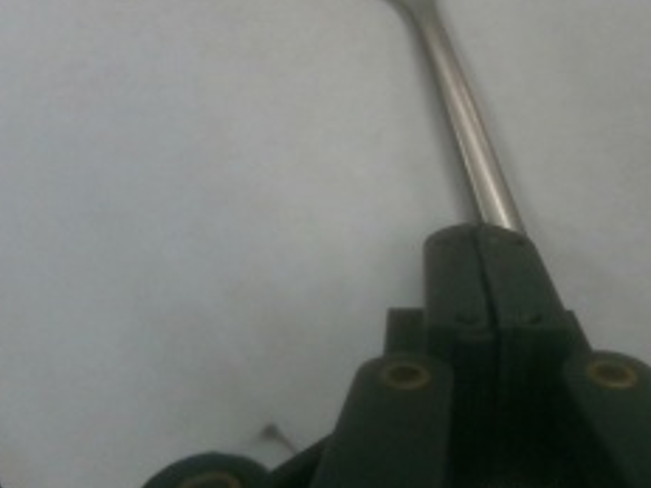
Q: Is it the spot at pixel (610, 410) or the spot at pixel (384, 221) that's closer to the camera?
A: spot at pixel (610, 410)
Q: What's the camera's distance to the spot at pixel (505, 232) (meters)? Just the number.
A: 0.096
Q: does the spot at pixel (531, 354) sit further than 0.1 metres away from the lens
Answer yes or no.
A: No.
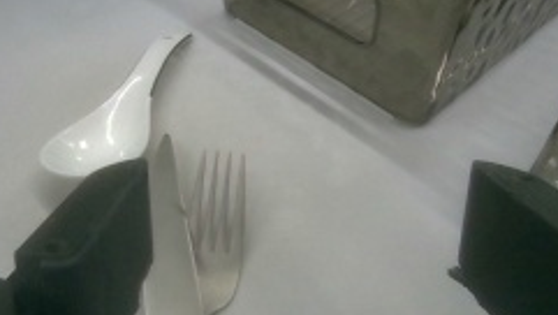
Q: Is it the spot at pixel (517, 1) or the spot at pixel (556, 33) that's closer to the camera?
A: spot at pixel (517, 1)
Q: What's the camera's distance to the spot at pixel (63, 142) (meters)? Just the number.
A: 0.228
Q: does the spot at pixel (420, 8) sit further than 0.34 metres away from the lens
Answer yes or no.
A: No.
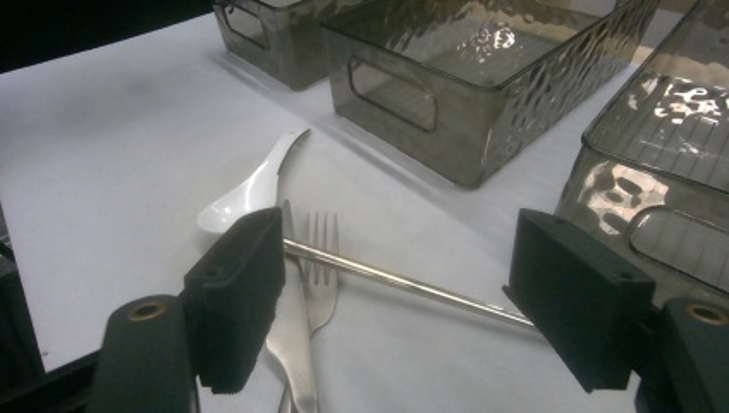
Q: Is it the spot at pixel (318, 351) or the spot at pixel (160, 19) that's closer to the camera?
A: spot at pixel (318, 351)
Q: What's the camera's distance to the spot at pixel (112, 143) (meters)? Just the number.
A: 0.317
Q: does the spot at pixel (583, 272) sit further than 0.2 metres away from the lens
Answer yes or no.
A: No.
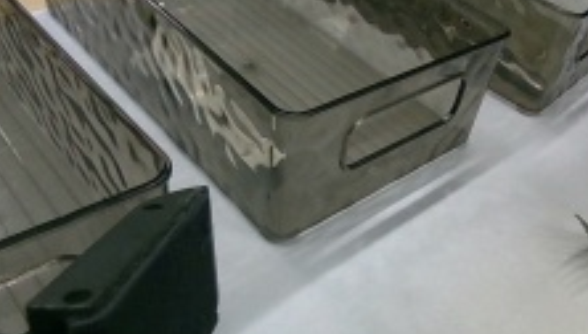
Q: Is it the spot at pixel (59, 27) or the spot at pixel (520, 208) that's closer to the camera?
A: spot at pixel (520, 208)
Q: What's the camera's distance to the spot at pixel (433, 170) (meters)? Just the number.
A: 0.322
Q: does the spot at pixel (72, 218) sit further than 0.4 metres away from the lens
Answer yes or no.
A: No.
